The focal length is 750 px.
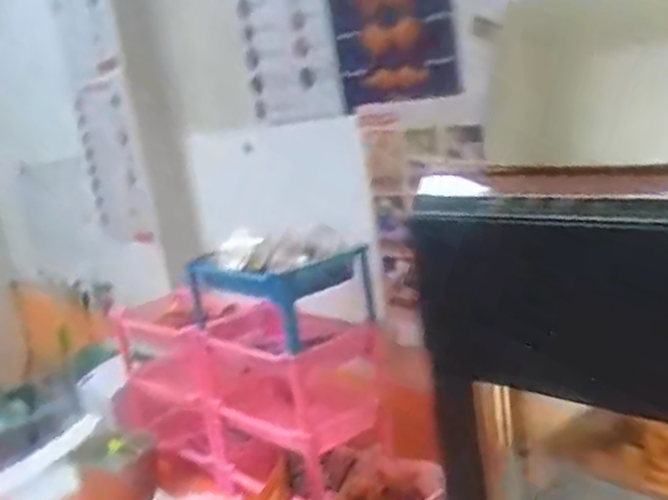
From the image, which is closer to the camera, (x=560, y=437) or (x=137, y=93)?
(x=560, y=437)

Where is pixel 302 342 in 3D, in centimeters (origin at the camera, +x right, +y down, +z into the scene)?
(-5.0, 14.9, 120.0)

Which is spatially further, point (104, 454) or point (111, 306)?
point (111, 306)

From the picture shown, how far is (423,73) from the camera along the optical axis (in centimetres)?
128.6

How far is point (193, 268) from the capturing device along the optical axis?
135.7cm

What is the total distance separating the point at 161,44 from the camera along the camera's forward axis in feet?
5.752

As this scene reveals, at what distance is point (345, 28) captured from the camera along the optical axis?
1320 millimetres

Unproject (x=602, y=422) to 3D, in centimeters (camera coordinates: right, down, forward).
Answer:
(22.0, 14.1, 60.4)

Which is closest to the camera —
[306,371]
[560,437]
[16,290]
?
[560,437]

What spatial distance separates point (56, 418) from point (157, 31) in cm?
94.1

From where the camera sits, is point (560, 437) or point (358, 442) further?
point (358, 442)

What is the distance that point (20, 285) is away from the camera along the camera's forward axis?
2.538 meters

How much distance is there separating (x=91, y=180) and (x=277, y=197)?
0.532 m

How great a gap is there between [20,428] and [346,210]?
98.0 centimetres

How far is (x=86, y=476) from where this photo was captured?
4.874ft

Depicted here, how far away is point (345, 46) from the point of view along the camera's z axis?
133.2cm

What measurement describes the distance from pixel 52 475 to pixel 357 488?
27.21 inches

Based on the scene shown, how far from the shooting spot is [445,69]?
1.267 meters

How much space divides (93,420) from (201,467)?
1.228ft

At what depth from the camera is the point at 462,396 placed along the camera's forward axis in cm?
51.3

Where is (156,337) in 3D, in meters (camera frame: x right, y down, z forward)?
(-0.390, 0.192, 1.640)

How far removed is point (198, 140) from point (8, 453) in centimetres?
88.0

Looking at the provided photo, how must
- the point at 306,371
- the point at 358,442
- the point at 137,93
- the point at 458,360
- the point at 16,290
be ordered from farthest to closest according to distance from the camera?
the point at 16,290 → the point at 137,93 → the point at 358,442 → the point at 306,371 → the point at 458,360
